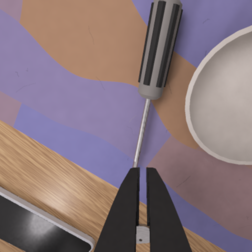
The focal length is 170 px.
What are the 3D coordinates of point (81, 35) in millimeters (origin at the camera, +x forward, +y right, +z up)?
(133, -32, 69)

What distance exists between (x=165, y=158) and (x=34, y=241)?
7.83 inches

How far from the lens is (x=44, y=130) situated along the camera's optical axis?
6.68 inches

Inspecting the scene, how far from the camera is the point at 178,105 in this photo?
0.137 m

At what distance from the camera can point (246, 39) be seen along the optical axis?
100 mm

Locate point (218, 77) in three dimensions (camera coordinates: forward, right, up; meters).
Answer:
(0.120, 0.070, 0.036)

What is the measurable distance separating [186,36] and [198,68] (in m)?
0.032

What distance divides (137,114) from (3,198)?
7.10 inches

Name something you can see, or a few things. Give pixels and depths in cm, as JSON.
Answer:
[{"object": "phone", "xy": [20, 221], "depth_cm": 21.3}, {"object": "key", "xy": [142, 234], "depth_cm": 19.5}, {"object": "screwdriver", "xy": [157, 57], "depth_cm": 11.0}]

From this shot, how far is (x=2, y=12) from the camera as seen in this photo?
0.138 meters

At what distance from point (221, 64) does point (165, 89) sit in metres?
0.043

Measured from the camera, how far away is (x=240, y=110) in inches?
4.95

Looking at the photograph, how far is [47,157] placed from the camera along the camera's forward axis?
0.183 m

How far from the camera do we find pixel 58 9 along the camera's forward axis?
130mm

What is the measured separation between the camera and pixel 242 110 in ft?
0.410
